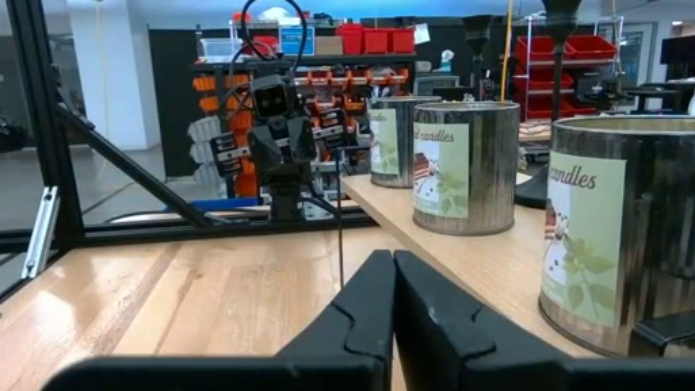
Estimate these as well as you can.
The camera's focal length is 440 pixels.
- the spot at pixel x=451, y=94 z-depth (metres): 2.29
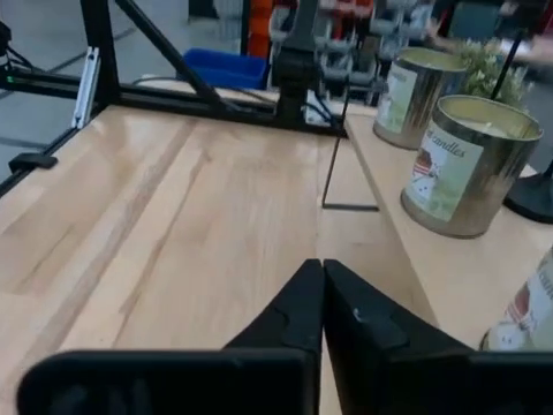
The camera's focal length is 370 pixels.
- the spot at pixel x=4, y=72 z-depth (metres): 0.74
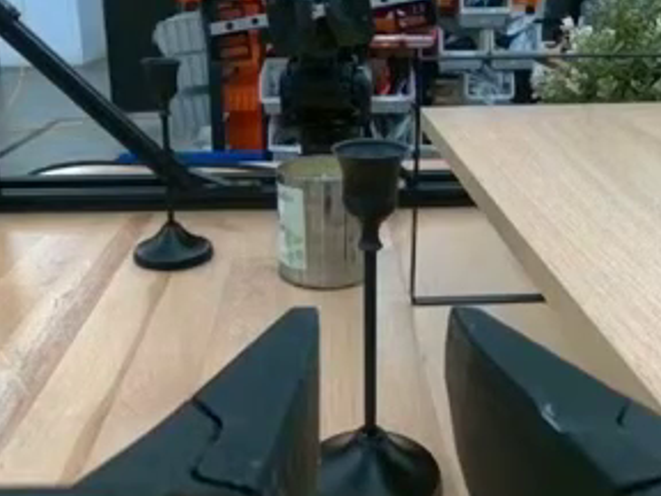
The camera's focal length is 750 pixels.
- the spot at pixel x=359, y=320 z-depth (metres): 0.54
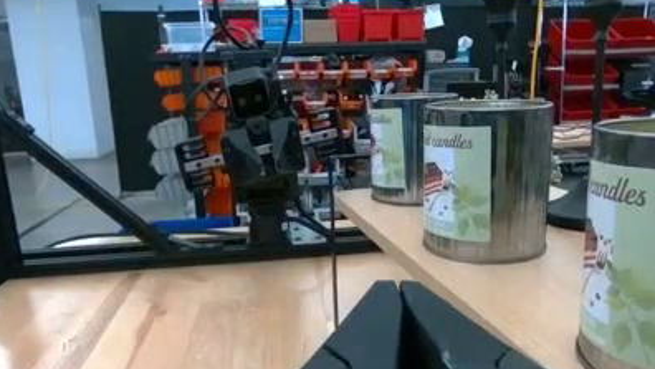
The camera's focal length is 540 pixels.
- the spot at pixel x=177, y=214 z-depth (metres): 3.14
